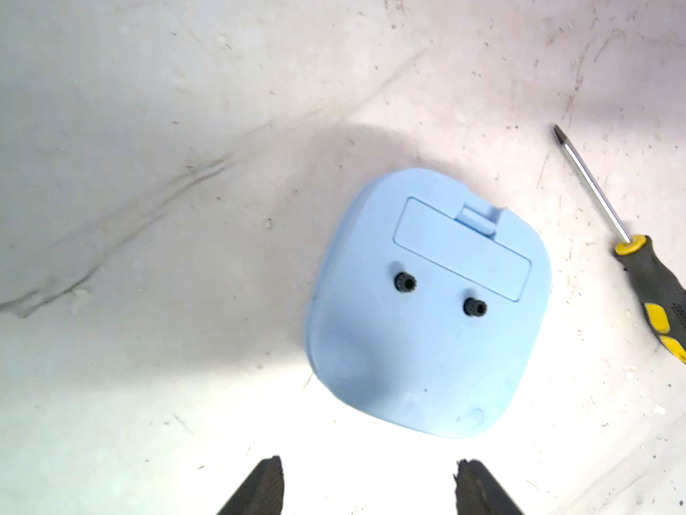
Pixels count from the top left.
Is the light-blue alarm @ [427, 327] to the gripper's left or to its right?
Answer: right
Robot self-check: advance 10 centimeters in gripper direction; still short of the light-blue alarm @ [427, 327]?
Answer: no
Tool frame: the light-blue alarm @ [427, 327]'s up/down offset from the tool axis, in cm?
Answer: 2.1 centimeters up
